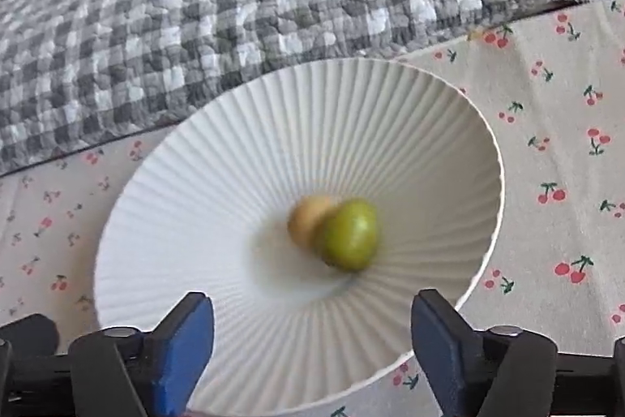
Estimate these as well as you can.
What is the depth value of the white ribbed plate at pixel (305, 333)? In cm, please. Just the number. 26.5
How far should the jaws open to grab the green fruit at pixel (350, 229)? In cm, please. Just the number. 2.9
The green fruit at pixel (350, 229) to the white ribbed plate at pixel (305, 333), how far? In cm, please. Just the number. 5.4
